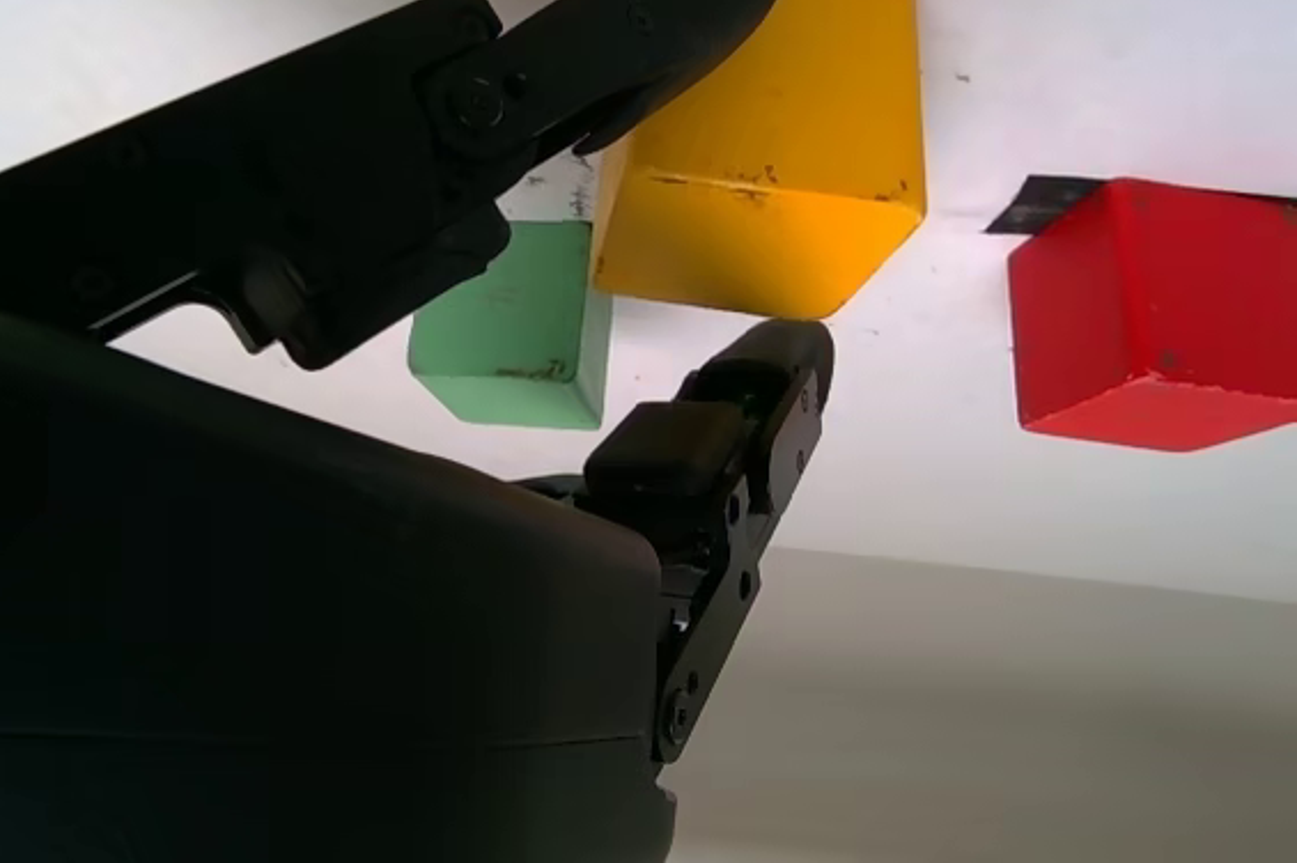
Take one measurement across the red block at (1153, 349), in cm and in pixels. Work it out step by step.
Real span: about 6.5 cm
Edges: (1153, 184), (1153, 448)
Span in the image = 448 - 184 = 264 px
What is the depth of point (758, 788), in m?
0.743
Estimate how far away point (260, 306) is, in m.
0.087
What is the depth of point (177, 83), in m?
0.217
